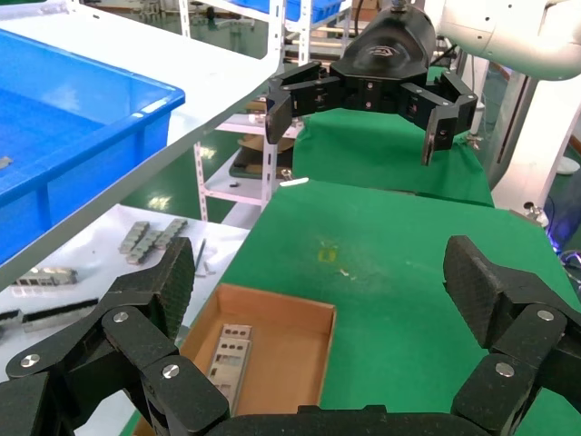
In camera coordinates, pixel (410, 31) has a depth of 33.7 cm.
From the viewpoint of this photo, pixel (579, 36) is 49.2 cm away.
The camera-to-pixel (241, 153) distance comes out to 212.1 cm.
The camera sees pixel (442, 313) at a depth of 63.4 cm.
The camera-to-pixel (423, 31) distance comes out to 35.3 cm.
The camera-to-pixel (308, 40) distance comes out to 137.1 cm.
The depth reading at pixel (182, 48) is 77.9 cm.
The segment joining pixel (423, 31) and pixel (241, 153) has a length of 181.9 cm.
